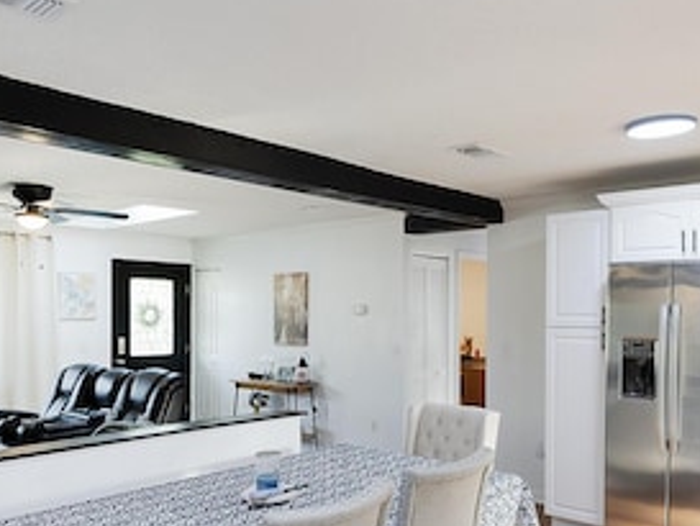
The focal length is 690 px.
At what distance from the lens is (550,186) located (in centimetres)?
465

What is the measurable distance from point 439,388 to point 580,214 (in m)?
2.74

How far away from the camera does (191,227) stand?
7.43 meters

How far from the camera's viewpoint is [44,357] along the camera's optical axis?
7064 mm

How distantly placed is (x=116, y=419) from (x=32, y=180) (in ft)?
6.78

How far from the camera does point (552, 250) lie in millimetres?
4409

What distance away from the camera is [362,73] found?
2.53 m

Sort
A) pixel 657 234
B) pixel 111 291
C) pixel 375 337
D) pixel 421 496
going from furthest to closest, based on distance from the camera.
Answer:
pixel 111 291, pixel 375 337, pixel 657 234, pixel 421 496

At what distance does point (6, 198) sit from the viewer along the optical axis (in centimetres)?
542

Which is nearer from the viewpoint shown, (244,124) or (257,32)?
(257,32)

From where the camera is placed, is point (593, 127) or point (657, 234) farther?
point (657, 234)

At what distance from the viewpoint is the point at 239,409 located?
7.85m

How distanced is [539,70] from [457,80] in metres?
0.30

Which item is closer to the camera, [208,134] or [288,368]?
[208,134]

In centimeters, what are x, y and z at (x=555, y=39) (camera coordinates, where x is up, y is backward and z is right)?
(70, -219, 66)

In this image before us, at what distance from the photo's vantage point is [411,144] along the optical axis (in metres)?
3.58

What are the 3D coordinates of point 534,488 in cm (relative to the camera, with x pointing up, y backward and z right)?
(-171, -500, 141)

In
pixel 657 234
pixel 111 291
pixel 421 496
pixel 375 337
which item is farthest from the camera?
pixel 111 291

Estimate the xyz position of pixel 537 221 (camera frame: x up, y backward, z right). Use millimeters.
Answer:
(297, -5104, 1426)

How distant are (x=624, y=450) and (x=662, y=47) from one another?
8.08 ft

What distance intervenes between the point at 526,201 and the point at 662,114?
2.21 m

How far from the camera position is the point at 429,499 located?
2094 mm

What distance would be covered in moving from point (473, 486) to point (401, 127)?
67.5 inches
